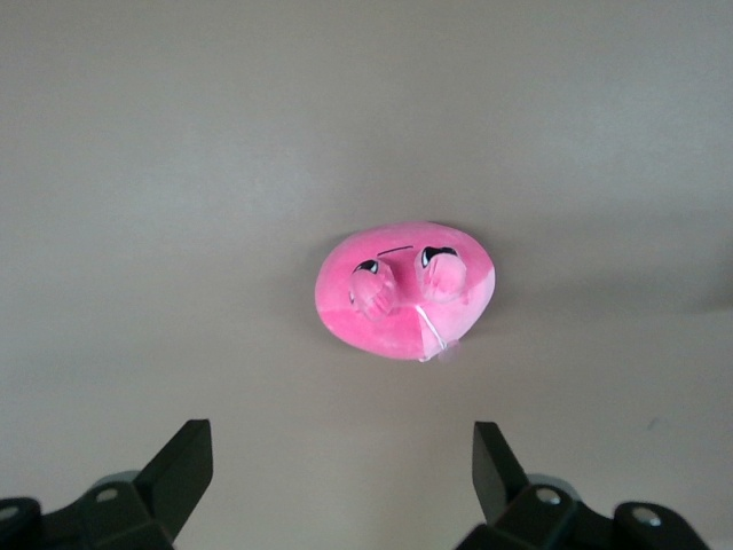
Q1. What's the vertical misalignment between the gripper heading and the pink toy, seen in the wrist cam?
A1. Up by 3.5 cm.

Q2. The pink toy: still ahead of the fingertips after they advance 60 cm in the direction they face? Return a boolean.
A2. False

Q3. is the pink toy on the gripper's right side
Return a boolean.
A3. True

